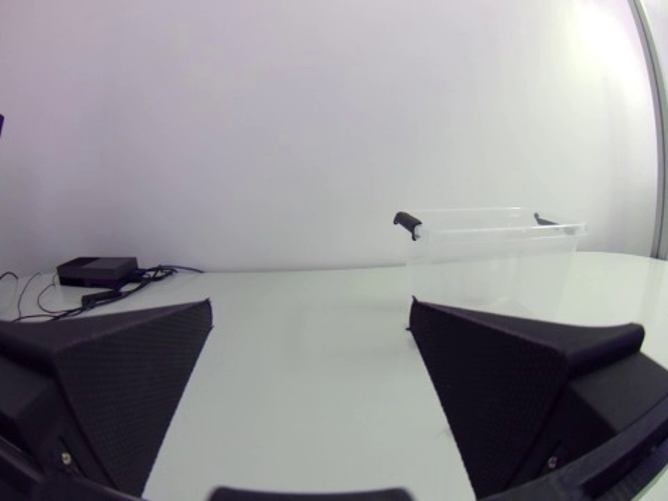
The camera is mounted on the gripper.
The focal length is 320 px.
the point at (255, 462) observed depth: 9.5 in
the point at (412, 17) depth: 25.6 in
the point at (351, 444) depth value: 10.5 in
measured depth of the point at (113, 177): 28.4 in
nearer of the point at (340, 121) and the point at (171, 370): The point at (171, 370)
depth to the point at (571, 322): 16.9 in
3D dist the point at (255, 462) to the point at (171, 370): 9.3 in
